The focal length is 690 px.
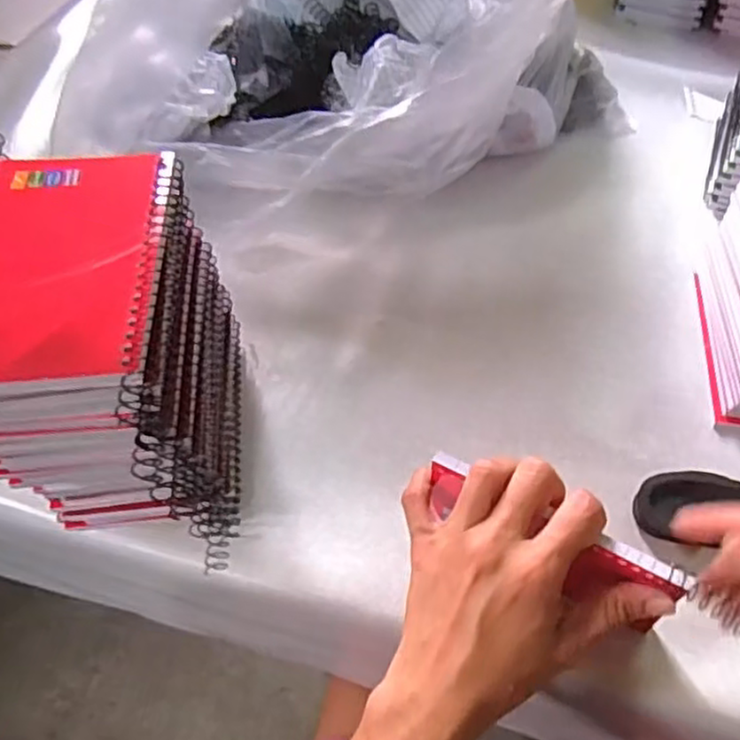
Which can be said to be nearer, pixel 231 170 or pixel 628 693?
pixel 628 693

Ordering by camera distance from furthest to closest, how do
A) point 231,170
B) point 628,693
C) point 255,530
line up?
point 231,170 → point 255,530 → point 628,693

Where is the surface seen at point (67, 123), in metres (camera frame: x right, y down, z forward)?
(-0.206, -0.171, 0.495)

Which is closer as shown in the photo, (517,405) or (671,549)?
(671,549)

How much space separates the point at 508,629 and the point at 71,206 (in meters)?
0.276

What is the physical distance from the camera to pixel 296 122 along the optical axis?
1.673ft

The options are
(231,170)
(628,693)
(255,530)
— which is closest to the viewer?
(628,693)

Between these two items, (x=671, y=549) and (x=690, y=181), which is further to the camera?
(x=690, y=181)

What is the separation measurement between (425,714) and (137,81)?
1.486ft

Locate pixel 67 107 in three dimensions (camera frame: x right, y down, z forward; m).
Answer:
(-0.203, -0.180, 0.489)

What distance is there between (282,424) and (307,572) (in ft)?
0.326

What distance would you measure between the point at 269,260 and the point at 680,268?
1.020 feet

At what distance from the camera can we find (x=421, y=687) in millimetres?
308

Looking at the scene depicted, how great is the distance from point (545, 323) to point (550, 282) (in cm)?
4.0

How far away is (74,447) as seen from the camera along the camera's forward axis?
13.28 inches

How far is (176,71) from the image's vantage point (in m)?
0.521

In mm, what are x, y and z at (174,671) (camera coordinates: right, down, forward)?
(-298, 469, 1138)

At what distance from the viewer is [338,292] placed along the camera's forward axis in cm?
51.5

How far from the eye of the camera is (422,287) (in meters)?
0.515

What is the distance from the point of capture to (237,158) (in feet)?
1.639

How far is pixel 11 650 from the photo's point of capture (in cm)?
116.7

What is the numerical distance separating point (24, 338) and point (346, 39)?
376mm

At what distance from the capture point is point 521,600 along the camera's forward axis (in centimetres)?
29.9
